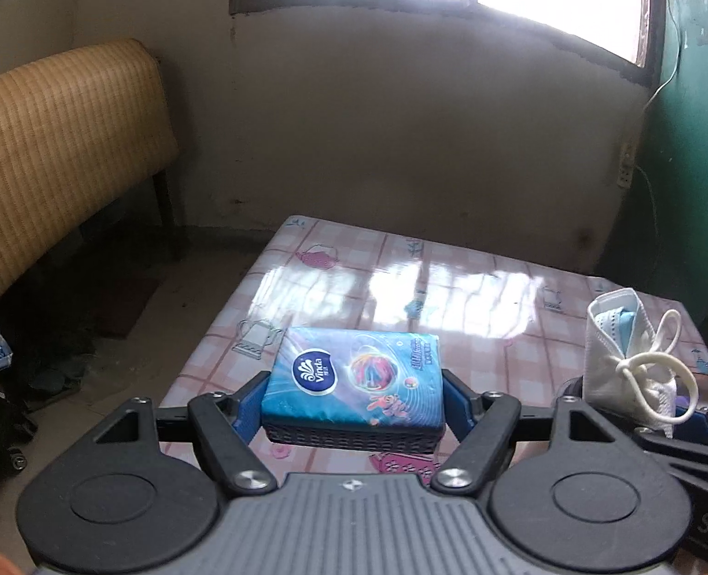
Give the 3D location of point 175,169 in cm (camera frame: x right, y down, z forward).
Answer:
(-62.0, -41.6, 104.1)

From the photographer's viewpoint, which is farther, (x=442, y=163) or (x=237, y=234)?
(x=237, y=234)

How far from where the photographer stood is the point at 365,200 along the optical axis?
1.071 metres

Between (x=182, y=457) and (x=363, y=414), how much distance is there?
233 mm

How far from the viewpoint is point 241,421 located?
0.326ft

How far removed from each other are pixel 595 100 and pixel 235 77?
1.095 m

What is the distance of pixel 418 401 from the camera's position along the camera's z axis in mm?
118

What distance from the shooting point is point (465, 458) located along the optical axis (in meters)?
0.066

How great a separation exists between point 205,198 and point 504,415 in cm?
121.7

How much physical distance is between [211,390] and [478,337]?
31.2 cm

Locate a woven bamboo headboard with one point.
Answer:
[67, 155]

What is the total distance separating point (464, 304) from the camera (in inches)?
17.65

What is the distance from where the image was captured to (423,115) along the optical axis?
2.910 feet

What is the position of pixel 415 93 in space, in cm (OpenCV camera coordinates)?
(16.9, -54.6, 84.9)

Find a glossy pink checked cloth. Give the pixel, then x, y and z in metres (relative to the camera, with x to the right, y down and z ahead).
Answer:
[403,279], at (0.069, -0.011, 0.478)

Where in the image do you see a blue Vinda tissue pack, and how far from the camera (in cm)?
(355, 378), 12.5 cm

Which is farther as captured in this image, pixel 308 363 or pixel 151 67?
pixel 151 67

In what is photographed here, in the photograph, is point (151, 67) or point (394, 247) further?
point (151, 67)

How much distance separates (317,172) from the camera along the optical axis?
102.7 cm

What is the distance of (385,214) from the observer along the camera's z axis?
1093mm
